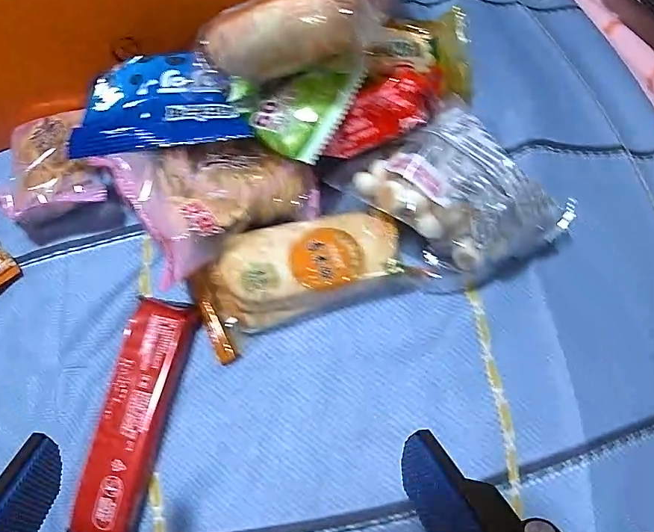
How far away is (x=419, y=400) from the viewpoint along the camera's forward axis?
0.631 ft

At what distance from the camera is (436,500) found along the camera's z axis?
0.297 ft

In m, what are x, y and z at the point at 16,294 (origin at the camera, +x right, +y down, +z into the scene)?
(-0.173, 0.013, 0.215)

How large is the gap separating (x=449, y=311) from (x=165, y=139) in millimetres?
154

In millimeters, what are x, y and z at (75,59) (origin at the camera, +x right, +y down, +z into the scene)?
(-144, -131, 228)

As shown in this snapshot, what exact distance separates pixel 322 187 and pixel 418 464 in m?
0.17

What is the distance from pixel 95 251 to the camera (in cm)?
22.7

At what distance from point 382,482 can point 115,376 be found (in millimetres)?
125

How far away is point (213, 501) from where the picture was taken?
17.2 cm

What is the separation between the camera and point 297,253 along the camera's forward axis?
0.20 meters

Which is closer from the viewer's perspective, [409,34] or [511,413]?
[511,413]

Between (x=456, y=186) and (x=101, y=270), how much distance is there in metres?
0.18

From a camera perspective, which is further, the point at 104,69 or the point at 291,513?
the point at 104,69

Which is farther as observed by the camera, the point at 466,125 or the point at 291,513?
the point at 466,125

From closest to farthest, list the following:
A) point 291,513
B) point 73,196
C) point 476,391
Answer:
point 291,513
point 476,391
point 73,196

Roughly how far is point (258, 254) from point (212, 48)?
0.10 m

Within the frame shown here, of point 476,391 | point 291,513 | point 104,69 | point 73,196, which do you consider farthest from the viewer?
point 104,69

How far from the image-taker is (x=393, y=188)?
200mm

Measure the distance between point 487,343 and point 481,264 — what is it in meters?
0.04

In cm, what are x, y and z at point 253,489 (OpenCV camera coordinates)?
(-2.8, 9.3, 17.5)

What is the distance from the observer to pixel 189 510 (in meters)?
0.17

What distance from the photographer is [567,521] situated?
0.17m

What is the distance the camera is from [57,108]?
255 mm
